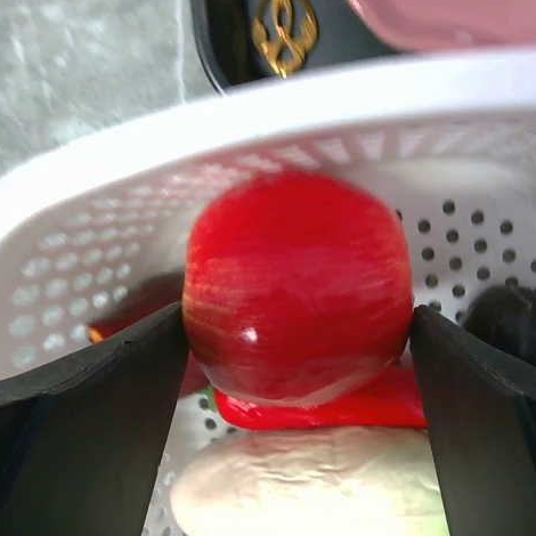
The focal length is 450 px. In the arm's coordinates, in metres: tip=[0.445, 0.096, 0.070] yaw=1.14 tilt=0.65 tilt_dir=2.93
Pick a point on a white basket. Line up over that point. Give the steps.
White basket: pixel (42, 251)
Going straight down, the gripper lands at: (296, 315)
Offset right in the picture ≈ -0.081 m
Offset up in the picture ≈ 0.021 m
Picture right, in the arm's axes = (cos(yaw), sin(yaw)) = (cos(1.14), sin(1.14)) = (0.418, 0.909)
Picture up, in the arm's axes = (-sin(yaw), cos(yaw)) = (-0.909, 0.418)
Move = offset right × picture right + offset up × picture up = -0.081 × (0.418, 0.909) + 0.021 × (-0.909, 0.418) = (-0.053, -0.065) m
New position = tip + move = (0.445, 0.096) + (-0.053, -0.065) = (0.392, 0.031) m
Length of the move = √((-0.053)² + (-0.065)²) = 0.084 m
Lined up to begin with (within 0.02 m)? 0.084 ≥ 0.02, so no
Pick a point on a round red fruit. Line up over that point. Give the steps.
Round red fruit: pixel (299, 285)
Going straight down, the gripper lands at: (296, 315)
Offset right in the picture ≈ 0.008 m
Offset up in the picture ≈ 0.019 m
Picture right, in the arm's axes = (cos(yaw), sin(yaw)) = (cos(1.14), sin(1.14)) = (0.418, 0.909)
Picture up, in the arm's axes = (-sin(yaw), cos(yaw)) = (-0.909, 0.418)
Move = offset right × picture right + offset up × picture up = 0.008 × (0.418, 0.909) + 0.019 × (-0.909, 0.418) = (-0.014, 0.015) m
New position = tip + move = (0.445, 0.096) + (-0.014, 0.015) = (0.431, 0.111) m
Length of the move = √((-0.014)² + 0.015²) = 0.021 m
Lined up to begin with (within 0.02 m)? 0.021 ≥ 0.02, so no
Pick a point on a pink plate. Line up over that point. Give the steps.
Pink plate: pixel (510, 11)
Going straight down, the gripper lands at: (296, 315)
Offset right in the picture ≈ 0.067 m
Offset up in the picture ≈ 0.099 m
Picture right, in the arm's axes = (cos(yaw), sin(yaw)) = (cos(1.14), sin(1.14)) = (0.418, 0.909)
Picture up, in the arm's axes = (-sin(yaw), cos(yaw)) = (-0.909, 0.418)
Move = offset right × picture right + offset up × picture up = 0.067 × (0.418, 0.909) + 0.099 × (-0.909, 0.418) = (-0.062, 0.102) m
New position = tip + move = (0.445, 0.096) + (-0.062, 0.102) = (0.383, 0.198) m
Length of the move = √((-0.062)² + 0.102²) = 0.119 m
Lined up to begin with (within 0.02 m)? 0.119 ≥ 0.02, so no
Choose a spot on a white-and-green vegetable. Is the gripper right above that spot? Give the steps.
White-and-green vegetable: pixel (305, 490)
Going straight down, the gripper lands at: (296, 315)
Offset right in the picture ≈ 0.003 m
Offset up in the picture ≈ -0.069 m
Picture right, in the arm's axes = (cos(yaw), sin(yaw)) = (cos(1.14), sin(1.14)) = (0.418, 0.909)
Picture up, in the arm's axes = (-sin(yaw), cos(yaw)) = (-0.909, 0.418)
Move = offset right × picture right + offset up × picture up = 0.003 × (0.418, 0.909) + (-0.069) × (-0.909, 0.418) = (0.064, -0.026) m
New position = tip + move = (0.445, 0.096) + (0.064, -0.026) = (0.509, 0.070) m
Length of the move = √(0.064² + (-0.026)²) = 0.069 m
Lined up (within 0.02 m)? 0.069 ≥ 0.02, so no
